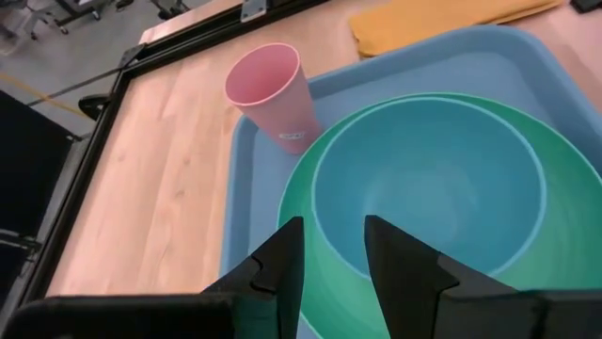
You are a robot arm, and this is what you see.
Query: Between the spot at column 253, row 260 and the spot at column 363, row 275, how far is it? Answer in cm. Roughly is fine.
Result: approx 14 cm
Query: Depth to the spot at column 363, row 275, please. Answer in cm. Roughly is fine.
Result: It's 19 cm away.
Query: Say the depth of the spot at column 494, row 192. Answer in cm. Roughly is fine.
Result: Looks like 22 cm.
Query: What depth would a depth sensor at the camera report for the spot at column 253, row 260? Answer in cm. Roughly is fine.
Result: Maybe 7 cm.
Query: I want to know how far the spot at column 91, row 26 is from the camera. Answer in cm. Roughly is fine.
Result: Its depth is about 368 cm.
